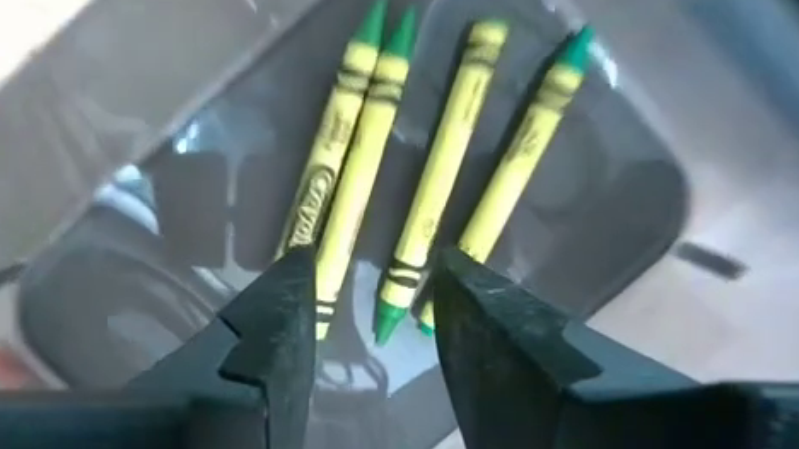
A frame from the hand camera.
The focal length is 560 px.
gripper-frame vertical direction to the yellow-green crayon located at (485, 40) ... Up.
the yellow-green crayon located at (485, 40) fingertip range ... 7.6 cm.
